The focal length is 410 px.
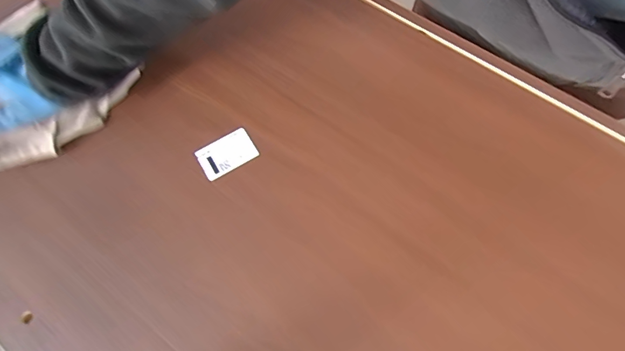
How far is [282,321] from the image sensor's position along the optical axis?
1.310 ft

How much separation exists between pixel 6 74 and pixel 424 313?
51.7 centimetres

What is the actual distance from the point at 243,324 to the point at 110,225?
16.6cm

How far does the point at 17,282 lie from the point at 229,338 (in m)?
0.22

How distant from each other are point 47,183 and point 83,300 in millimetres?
139

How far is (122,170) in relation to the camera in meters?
0.45

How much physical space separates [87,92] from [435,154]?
1.263ft

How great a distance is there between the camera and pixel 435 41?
513mm

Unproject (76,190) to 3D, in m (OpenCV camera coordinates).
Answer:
(-0.248, 0.016, 0.434)

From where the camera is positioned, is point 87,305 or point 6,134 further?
point 6,134

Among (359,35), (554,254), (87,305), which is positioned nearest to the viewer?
(87,305)

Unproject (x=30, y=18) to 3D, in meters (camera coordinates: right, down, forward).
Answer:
(-0.381, -0.213, 0.557)

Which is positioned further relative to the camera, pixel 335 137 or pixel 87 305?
pixel 335 137

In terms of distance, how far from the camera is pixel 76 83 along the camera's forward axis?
0.43 m

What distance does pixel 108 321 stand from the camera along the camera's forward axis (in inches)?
15.28

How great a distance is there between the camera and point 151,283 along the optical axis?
0.40 meters

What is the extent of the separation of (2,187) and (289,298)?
1.093ft

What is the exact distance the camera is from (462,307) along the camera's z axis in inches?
16.50

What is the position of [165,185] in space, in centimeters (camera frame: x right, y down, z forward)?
(-15.7, 1.1, 44.0)

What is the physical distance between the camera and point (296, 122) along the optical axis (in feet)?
1.56

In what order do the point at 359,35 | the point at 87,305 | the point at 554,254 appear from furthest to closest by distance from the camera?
the point at 359,35 → the point at 554,254 → the point at 87,305

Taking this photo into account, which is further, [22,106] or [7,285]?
[22,106]

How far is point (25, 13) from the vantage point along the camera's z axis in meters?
0.56
